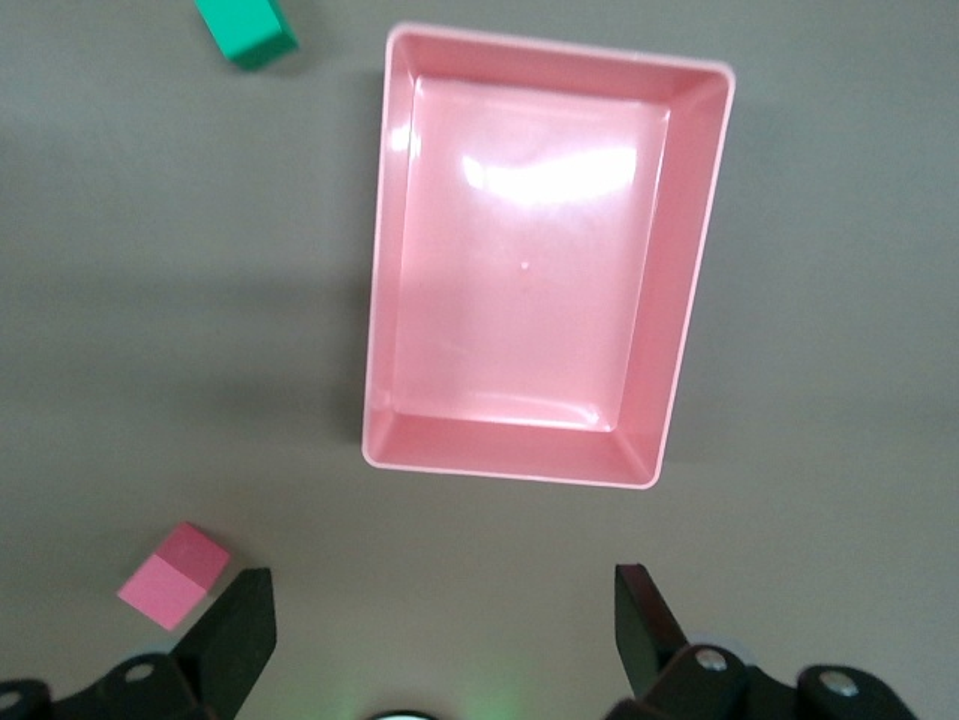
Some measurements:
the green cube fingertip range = 43 cm
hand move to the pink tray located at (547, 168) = 7 cm to the right; 19 cm up; 36 cm forward
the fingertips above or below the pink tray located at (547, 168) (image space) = below
